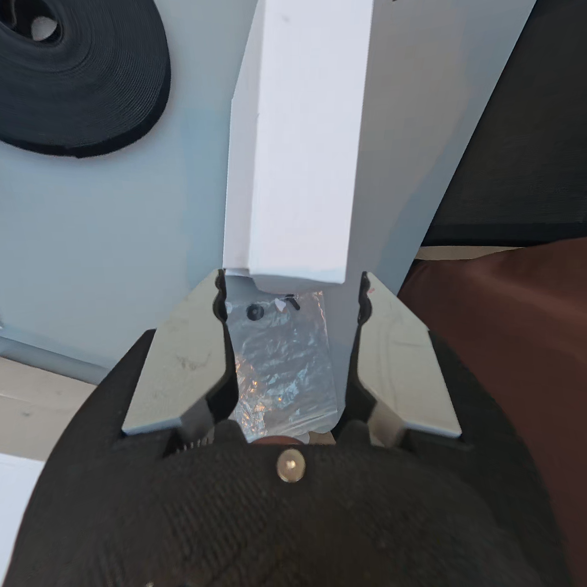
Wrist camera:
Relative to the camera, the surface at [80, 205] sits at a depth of 227 millimetres.
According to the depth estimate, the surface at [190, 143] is 251 millimetres from the camera.
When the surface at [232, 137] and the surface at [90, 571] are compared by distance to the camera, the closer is the surface at [90, 571].
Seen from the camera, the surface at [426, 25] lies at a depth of 324 millimetres.
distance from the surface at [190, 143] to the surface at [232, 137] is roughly 51 millimetres
